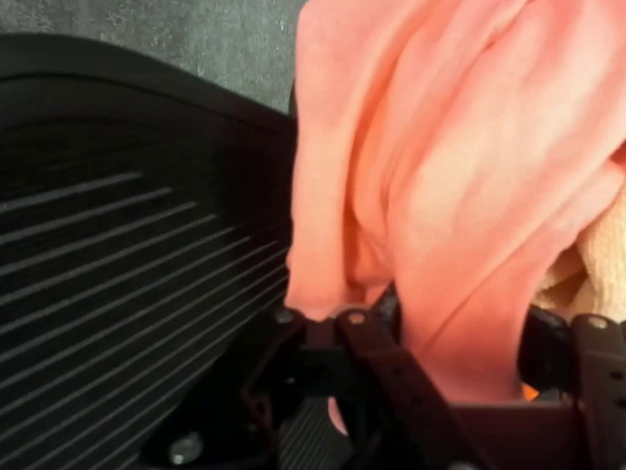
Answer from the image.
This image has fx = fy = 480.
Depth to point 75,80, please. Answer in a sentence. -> Point 75,80 has a depth from the camera of 15 cm.
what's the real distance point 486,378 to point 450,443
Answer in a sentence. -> Point 486,378 and point 450,443 are 6 cm apart.
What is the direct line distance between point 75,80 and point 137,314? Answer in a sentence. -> As the crow flies, point 75,80 to point 137,314 is 10 cm.
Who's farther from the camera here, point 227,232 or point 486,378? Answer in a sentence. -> Ranking point 227,232 and point 486,378 by depth, the farther comes out as point 227,232.
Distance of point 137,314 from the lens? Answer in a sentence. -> The range from the camera to point 137,314 is 21 cm.
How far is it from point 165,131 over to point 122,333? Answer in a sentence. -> Between point 165,131 and point 122,333, the distance is 9 cm.
